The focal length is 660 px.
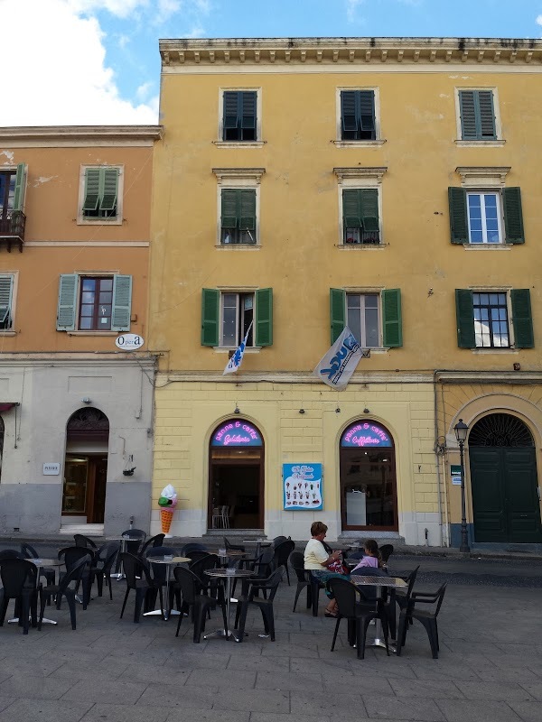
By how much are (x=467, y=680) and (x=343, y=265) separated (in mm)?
14585

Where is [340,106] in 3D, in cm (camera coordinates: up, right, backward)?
(827, 224, -2152)

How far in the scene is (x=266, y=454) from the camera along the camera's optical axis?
19.4 m

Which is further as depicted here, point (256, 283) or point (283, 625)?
point (256, 283)

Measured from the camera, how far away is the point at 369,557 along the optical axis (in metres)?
9.58

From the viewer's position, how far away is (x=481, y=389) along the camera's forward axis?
19422 mm

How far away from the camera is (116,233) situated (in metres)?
20.7

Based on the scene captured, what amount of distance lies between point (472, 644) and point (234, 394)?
11784mm

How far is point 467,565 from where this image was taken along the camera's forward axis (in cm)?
1620

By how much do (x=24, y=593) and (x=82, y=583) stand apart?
176cm

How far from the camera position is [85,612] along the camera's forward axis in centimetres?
1012

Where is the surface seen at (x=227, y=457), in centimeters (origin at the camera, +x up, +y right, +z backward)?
(-284, -129, -1956)

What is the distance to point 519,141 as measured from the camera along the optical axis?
21.1 meters

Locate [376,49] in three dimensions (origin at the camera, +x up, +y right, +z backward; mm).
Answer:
(10080, 3399, -21438)

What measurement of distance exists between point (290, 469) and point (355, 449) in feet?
6.73

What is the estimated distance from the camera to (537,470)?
19.2m

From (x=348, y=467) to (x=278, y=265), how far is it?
6428 mm

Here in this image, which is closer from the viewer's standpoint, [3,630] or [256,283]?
[3,630]

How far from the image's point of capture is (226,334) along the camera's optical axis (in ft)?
66.3

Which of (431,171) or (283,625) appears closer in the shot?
(283,625)

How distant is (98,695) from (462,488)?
13.7 m
